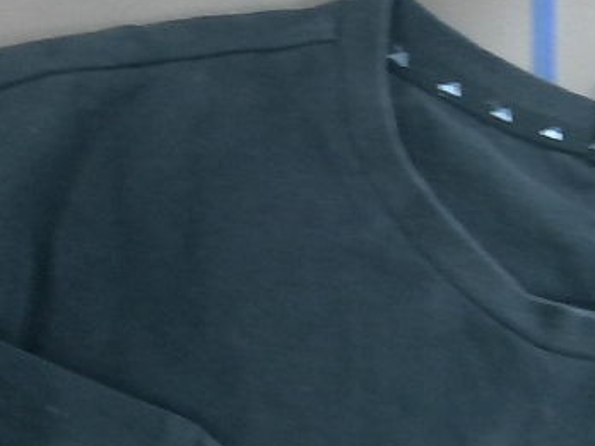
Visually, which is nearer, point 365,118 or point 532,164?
point 365,118

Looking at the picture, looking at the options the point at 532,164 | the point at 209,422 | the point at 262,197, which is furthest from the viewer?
the point at 532,164

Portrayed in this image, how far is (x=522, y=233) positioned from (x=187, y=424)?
127 millimetres

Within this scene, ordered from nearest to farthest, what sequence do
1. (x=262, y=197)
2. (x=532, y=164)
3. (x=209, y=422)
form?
(x=209, y=422) → (x=262, y=197) → (x=532, y=164)

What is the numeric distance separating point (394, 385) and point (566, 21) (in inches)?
6.11

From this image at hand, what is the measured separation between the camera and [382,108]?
0.256 meters

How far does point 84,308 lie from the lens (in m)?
0.219

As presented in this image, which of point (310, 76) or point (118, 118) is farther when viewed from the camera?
point (310, 76)

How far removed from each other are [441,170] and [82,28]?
12.3 centimetres

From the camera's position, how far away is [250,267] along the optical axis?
23.5 centimetres

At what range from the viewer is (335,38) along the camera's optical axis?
0.257 metres

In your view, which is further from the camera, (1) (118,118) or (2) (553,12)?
(2) (553,12)

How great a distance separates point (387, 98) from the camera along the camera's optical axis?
25.8 centimetres

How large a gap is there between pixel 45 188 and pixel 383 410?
0.118 m

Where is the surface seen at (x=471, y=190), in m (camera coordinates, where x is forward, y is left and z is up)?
(0.265, -0.058, 0.011)

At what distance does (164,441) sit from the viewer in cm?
21.4

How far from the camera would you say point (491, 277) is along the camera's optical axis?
256 mm

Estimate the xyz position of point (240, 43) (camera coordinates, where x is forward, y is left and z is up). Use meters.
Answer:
(0.252, 0.018, 0.057)

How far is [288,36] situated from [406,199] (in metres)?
0.065

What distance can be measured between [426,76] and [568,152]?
2.31 inches

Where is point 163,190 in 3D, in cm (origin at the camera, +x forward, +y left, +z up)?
(23.4, 4.0, 1.0)

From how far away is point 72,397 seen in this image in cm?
21.2

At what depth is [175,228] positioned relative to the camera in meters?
0.232
